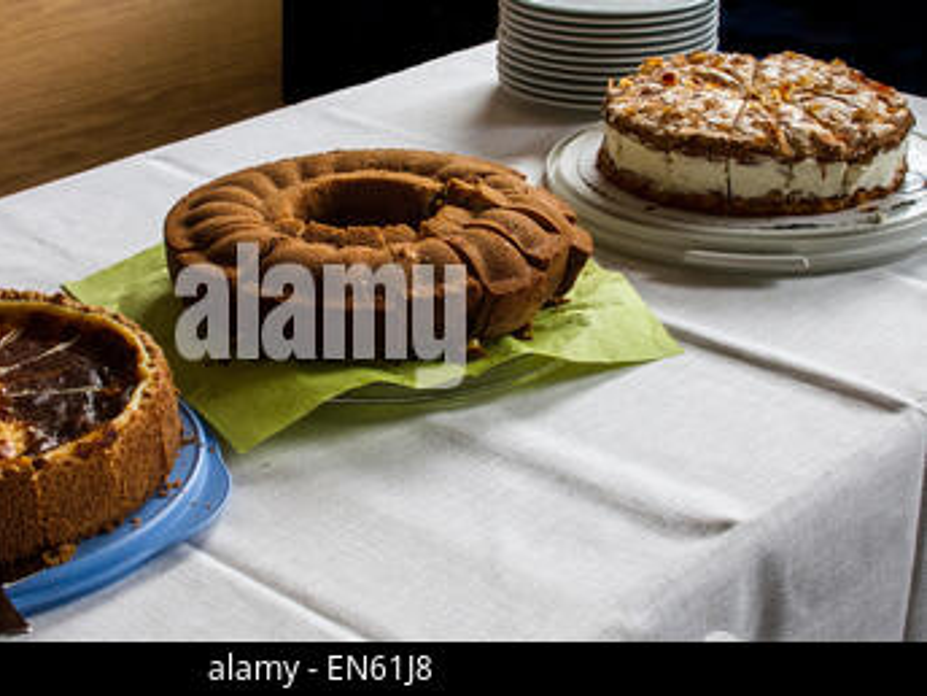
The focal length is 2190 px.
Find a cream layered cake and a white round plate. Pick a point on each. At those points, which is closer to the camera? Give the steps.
Cream layered cake: pixel (753, 133), depth ≈ 165.1 cm
White round plate: pixel (610, 47), depth ≈ 194.7 cm
Compare the depths: 165.1 < 194.7
Closer: cream layered cake
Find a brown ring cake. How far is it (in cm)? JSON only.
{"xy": [392, 225], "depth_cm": 158.3}
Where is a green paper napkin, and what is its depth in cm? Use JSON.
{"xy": [319, 381], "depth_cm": 143.2}
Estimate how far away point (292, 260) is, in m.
1.456
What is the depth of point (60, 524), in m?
1.284
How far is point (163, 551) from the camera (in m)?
1.314
